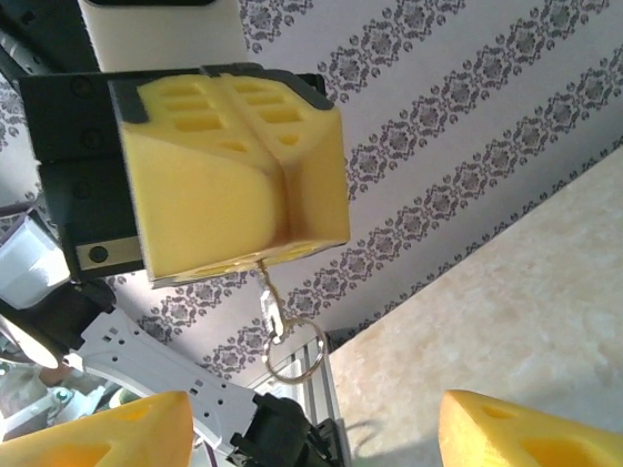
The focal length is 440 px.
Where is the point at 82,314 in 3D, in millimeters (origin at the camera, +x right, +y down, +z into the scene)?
(-235, 83, 444)

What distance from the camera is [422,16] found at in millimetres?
650

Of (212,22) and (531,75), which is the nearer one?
(212,22)

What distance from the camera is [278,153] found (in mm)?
84

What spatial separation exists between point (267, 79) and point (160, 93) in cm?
3.1

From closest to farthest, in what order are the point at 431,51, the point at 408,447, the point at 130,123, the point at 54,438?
1. the point at 54,438
2. the point at 130,123
3. the point at 408,447
4. the point at 431,51

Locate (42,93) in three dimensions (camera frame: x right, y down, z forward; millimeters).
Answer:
(-77, -40, 125)

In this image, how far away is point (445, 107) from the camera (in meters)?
0.696

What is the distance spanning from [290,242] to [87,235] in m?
0.092

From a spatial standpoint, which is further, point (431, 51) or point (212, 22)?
point (431, 51)

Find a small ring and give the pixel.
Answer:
(293, 355)

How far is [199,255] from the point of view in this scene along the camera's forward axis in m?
0.090

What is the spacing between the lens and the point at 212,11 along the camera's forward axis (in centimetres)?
14.3

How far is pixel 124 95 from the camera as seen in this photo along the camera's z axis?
0.349ft

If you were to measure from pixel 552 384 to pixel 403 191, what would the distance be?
38.6 centimetres

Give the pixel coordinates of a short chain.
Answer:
(270, 303)

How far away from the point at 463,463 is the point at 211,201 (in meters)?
0.069

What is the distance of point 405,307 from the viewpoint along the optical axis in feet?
2.301

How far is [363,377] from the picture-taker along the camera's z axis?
63.4 centimetres
